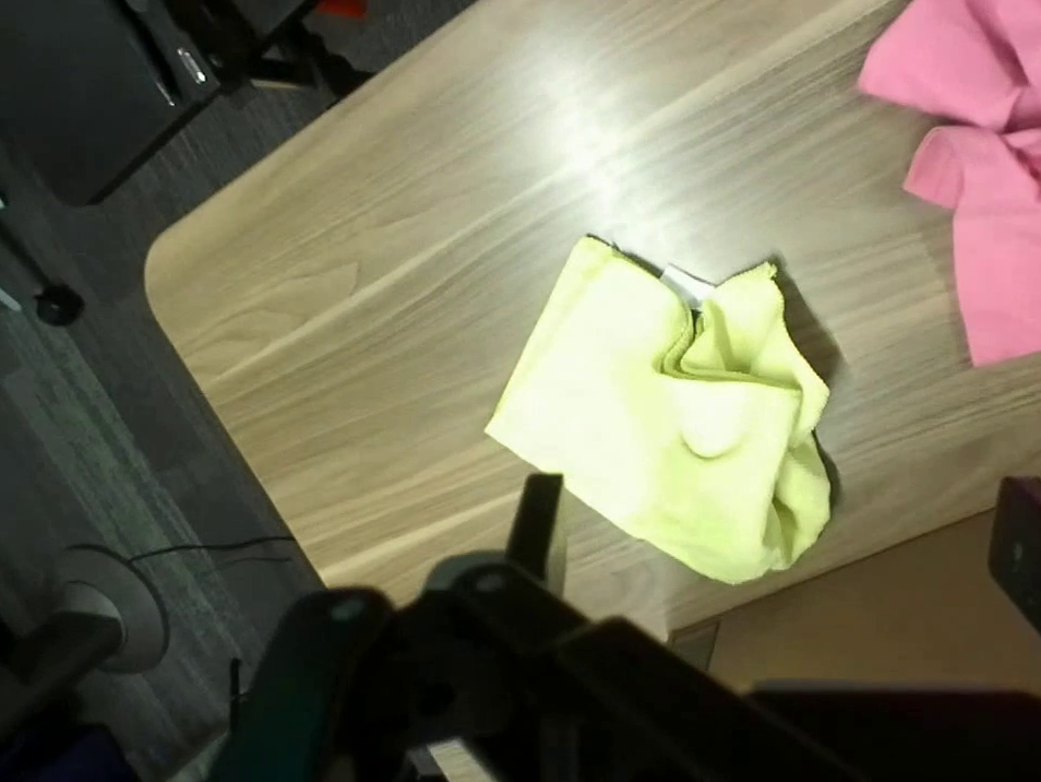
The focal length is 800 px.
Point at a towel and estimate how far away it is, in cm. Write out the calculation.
Pixel: (644, 363)
Opposite edges: (539, 320), (822, 462)
Size in the image = sqrt((822 - 539)**2 + (462 - 320)**2) = 317 px
Physical size ~ 19.9 cm
Distance from the camera = focal length * physical size / size in the image = 800 * 19.9 / 317 = 50.2 cm
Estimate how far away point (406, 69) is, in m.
0.49
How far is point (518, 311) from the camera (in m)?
0.53
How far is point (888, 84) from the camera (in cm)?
41.0
